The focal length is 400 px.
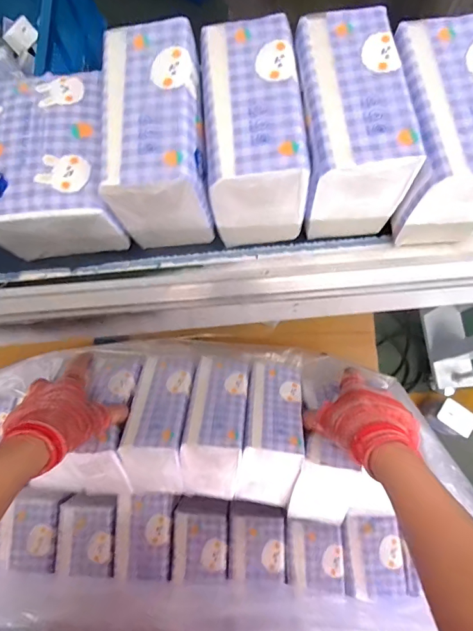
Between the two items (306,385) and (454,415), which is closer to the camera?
(306,385)

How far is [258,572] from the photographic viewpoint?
42.4cm

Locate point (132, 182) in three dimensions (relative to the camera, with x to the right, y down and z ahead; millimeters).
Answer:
(-61, -78, 235)

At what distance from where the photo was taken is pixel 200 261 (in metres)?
0.319

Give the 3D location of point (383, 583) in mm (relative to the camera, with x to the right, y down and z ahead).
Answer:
(153, 278, 415)

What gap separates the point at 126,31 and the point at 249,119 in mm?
105

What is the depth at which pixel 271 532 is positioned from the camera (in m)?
0.432

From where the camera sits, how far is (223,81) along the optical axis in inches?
9.91

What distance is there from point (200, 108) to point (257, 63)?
0.147 ft

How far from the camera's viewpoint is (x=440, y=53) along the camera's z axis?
9.92 inches

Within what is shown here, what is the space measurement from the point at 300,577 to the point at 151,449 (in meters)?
0.214

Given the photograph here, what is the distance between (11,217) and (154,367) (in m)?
0.237

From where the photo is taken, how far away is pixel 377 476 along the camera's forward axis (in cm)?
31.8

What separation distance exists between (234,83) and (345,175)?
0.300 feet

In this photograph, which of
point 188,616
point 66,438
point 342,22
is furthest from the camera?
point 188,616

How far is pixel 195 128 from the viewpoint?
248 mm

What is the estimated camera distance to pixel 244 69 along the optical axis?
252mm

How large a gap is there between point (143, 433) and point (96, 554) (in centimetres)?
15.9

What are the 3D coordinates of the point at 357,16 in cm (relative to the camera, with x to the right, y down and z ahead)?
(7.9, -19.4, 26.0)

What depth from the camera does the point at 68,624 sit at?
15.12 inches

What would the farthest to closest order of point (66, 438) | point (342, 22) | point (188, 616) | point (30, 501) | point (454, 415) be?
point (454, 415), point (30, 501), point (188, 616), point (66, 438), point (342, 22)

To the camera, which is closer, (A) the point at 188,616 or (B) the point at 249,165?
(B) the point at 249,165

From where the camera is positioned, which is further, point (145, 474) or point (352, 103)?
point (145, 474)
